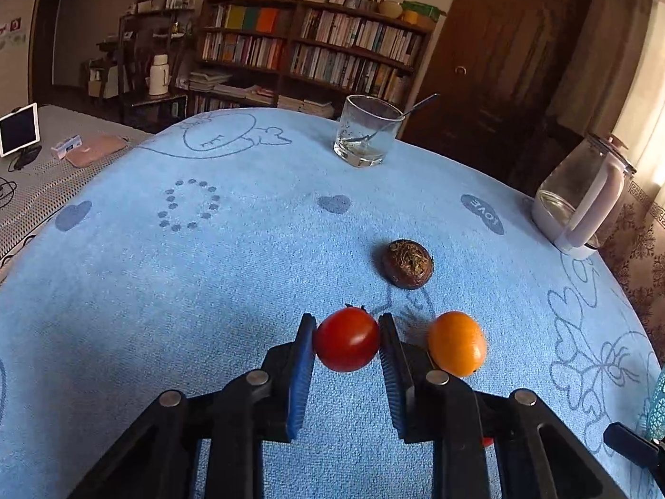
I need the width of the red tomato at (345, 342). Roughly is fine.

0.03 metres

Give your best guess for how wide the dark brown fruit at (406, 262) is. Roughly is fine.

0.04 metres

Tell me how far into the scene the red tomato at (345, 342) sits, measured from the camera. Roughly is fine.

0.11 metres

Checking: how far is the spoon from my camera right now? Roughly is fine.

0.33 metres

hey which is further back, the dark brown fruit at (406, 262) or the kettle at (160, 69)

the kettle

